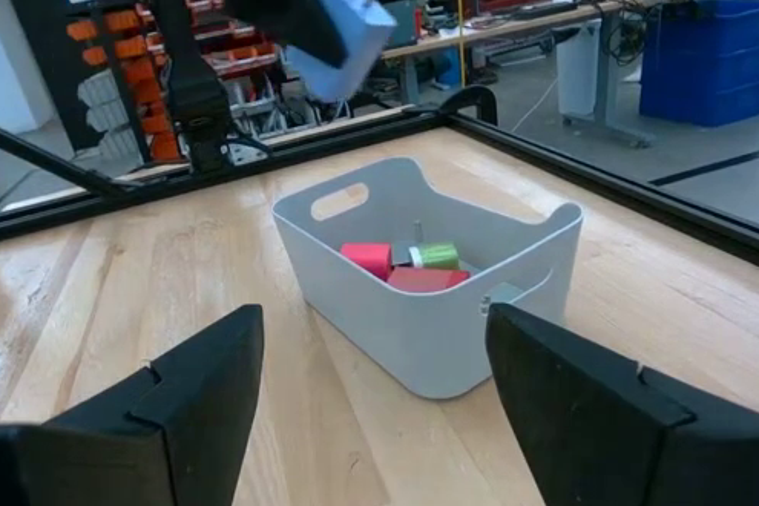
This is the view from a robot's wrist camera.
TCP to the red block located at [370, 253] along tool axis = 0.266 m
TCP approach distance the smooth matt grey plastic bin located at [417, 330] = 0.130 m
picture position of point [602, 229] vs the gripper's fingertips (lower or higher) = Higher
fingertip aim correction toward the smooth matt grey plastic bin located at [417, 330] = Right by 0.037 m and down by 0.079 m
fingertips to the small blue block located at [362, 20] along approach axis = 0.194 m
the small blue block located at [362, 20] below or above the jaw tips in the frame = Above
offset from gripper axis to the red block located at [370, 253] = Right by 0.024 m and down by 0.091 m
